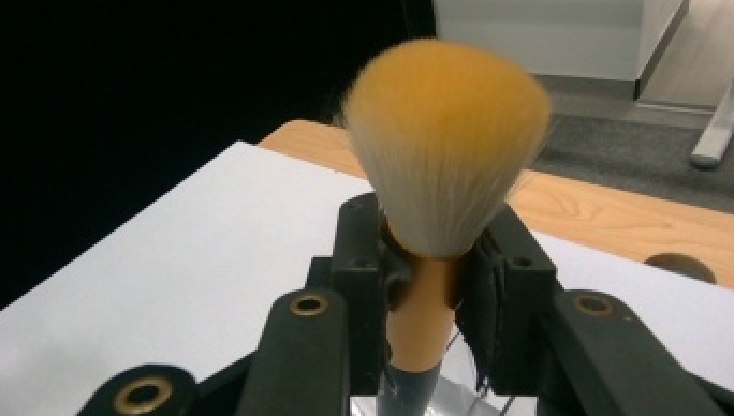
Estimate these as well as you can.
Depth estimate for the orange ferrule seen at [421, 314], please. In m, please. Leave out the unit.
0.093

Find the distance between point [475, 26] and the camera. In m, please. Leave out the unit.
1.777

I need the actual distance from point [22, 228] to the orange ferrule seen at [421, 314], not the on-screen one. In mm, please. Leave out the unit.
1077

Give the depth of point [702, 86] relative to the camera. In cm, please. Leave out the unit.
157.7

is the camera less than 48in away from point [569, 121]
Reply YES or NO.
NO

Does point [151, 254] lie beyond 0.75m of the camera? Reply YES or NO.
NO

